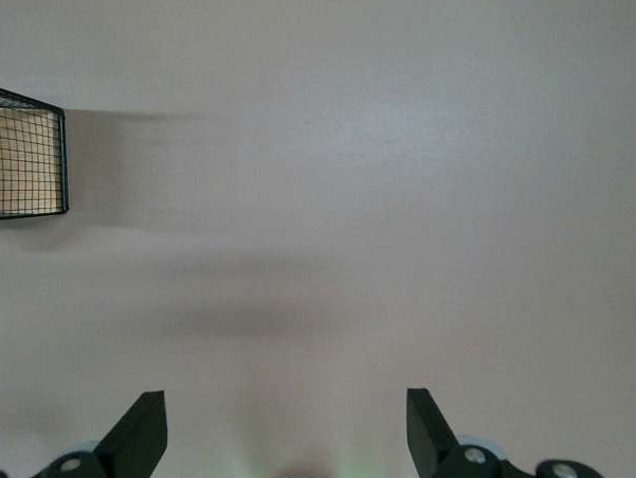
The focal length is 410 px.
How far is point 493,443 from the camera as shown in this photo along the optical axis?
670mm

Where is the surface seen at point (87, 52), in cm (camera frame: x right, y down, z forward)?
(-34.2, -27.6, 60.3)

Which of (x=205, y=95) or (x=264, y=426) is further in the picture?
(x=264, y=426)

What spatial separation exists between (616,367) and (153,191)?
77.8 cm

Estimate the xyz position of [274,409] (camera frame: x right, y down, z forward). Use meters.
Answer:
(-0.072, 0.283, 0.673)

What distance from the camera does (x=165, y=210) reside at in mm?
632

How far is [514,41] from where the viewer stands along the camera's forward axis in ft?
1.914

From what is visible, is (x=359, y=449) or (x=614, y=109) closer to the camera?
(x=614, y=109)

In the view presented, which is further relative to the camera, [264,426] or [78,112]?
[264,426]

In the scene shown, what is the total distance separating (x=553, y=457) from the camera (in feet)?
2.199

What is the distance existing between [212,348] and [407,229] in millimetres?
365

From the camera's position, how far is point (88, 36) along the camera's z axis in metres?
0.599

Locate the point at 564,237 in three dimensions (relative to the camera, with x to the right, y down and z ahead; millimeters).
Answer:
(373, -2, 620)

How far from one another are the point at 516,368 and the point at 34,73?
2.864 ft

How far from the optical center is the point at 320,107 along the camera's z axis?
1.981ft

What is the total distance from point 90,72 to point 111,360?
0.455 metres

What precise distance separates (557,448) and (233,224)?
643 mm

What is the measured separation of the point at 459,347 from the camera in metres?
0.649

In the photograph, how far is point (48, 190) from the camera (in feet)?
1.994

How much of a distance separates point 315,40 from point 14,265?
591mm

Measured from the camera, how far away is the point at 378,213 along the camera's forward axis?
62.3 centimetres
